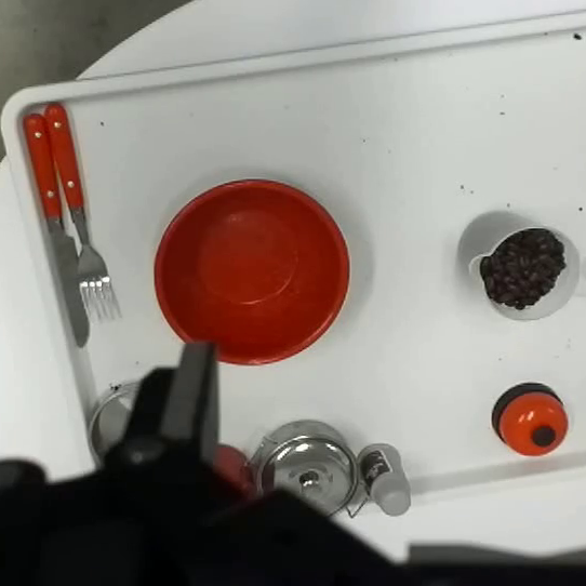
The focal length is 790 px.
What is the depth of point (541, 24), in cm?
66.1
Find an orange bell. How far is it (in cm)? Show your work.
Location: (529, 414)
Endpoints: (505, 393), (557, 446)
Apparent size = sqrt((557 - 505)^2 + (446 - 393)^2) = 74 px
True size ≈ 6.9 cm
Distance from the camera = focal length * true size / apparent size = 790 * 6.9 / 74 = 73.7 cm
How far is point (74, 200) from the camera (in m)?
0.701
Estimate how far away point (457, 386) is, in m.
0.773
